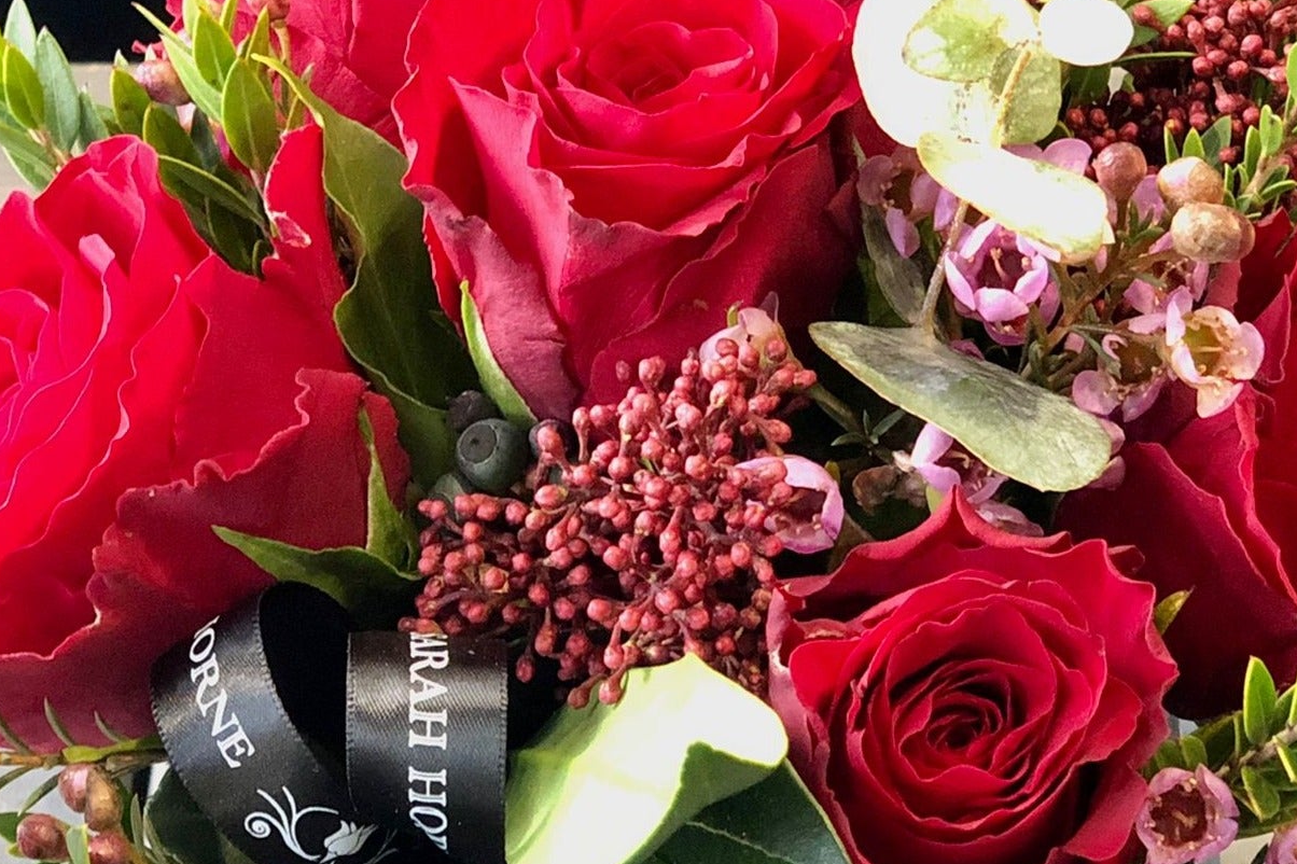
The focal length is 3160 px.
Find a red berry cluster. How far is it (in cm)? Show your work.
Pixel: (632, 529)
Edge pixels: (423, 631), (813, 379)
Span in the image = √((813 − 423)² + (631 − 379)²) = 464 px
Physical span ≈ 5.1 cm
Depth = focal length × physical span / span in the image = 3160 × 5.1 / 464 = 34.7 cm
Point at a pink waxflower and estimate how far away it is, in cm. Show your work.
Pixel: (1211, 351)
Edge pixels: (1175, 292), (1237, 399)
Span in the image = √((1237 − 1175)² + (399 − 292)²) = 124 px
Physical span ≈ 1.4 cm
Depth = focal length × physical span / span in the image = 3160 × 1.4 / 124 = 35.7 cm
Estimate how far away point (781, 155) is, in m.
0.360
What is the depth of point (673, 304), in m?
0.360
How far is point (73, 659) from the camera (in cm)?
36.3
